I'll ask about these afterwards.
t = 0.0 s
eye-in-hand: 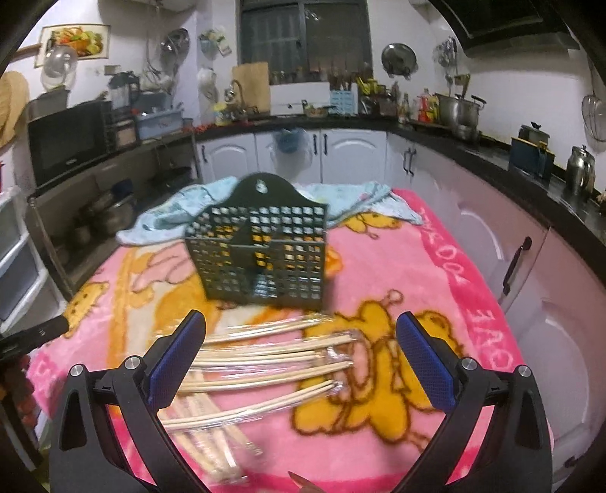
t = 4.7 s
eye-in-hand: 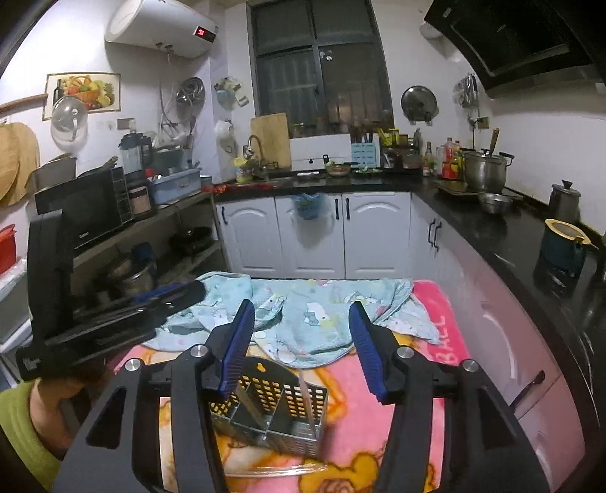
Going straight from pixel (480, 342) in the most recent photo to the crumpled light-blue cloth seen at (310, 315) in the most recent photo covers four hundred fifty-six millimetres.
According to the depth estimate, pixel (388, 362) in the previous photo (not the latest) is two hundred twenty-nine millimetres from the camera.
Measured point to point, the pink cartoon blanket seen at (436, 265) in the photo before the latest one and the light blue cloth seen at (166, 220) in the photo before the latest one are six hundred five millimetres apart.
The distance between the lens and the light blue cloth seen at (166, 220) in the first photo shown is five hundred nineteen millimetres.
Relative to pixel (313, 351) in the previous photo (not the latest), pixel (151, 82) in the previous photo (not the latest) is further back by eight hundred eighty-three millimetres.
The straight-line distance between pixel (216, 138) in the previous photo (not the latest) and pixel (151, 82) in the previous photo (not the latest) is seven hundred eighty-four millimetres.
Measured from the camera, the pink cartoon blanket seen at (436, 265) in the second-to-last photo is three hundred fifty-two millimetres away.
